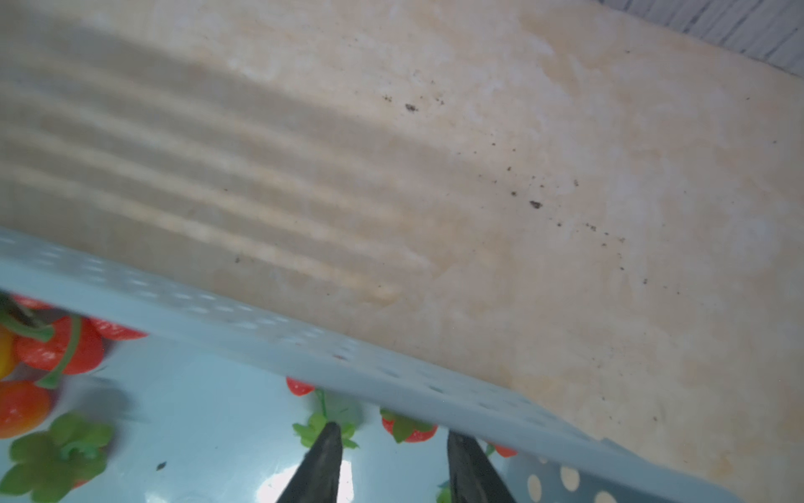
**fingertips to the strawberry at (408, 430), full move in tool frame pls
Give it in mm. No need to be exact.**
Right 4 millimeters, down 30 millimeters and forward 17 millimeters

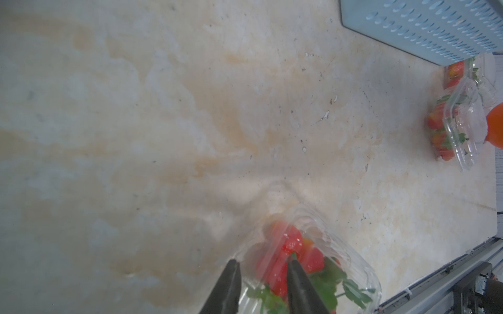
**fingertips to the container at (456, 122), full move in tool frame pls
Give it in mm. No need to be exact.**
Right 283 millimeters, up 24 millimeters and forward 181 millimeters

